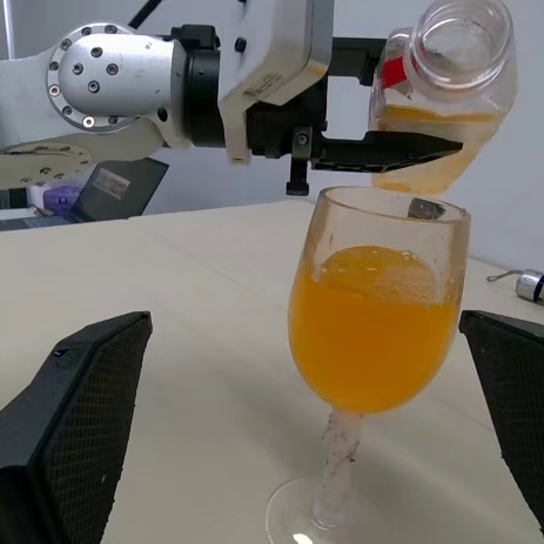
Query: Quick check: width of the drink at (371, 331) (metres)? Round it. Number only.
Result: 0.06
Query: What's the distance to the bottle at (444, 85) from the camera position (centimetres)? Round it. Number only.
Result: 19
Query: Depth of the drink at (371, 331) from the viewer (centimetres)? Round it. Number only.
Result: 17
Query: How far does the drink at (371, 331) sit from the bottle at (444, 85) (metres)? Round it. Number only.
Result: 0.11
